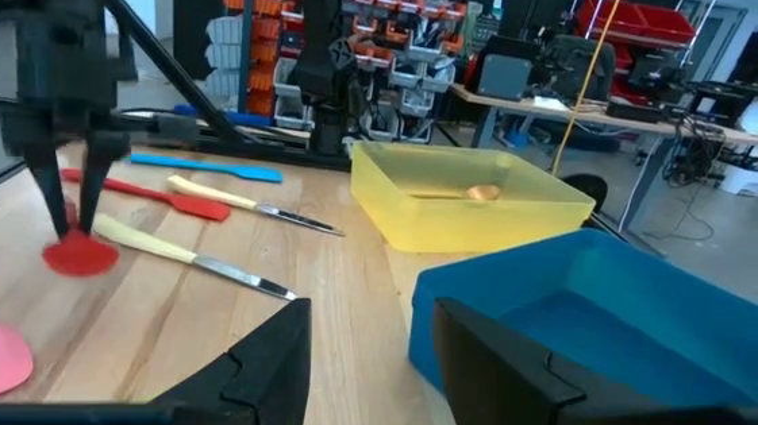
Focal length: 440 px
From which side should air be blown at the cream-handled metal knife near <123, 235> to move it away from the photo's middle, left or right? right
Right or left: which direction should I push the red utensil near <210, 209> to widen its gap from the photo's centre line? left
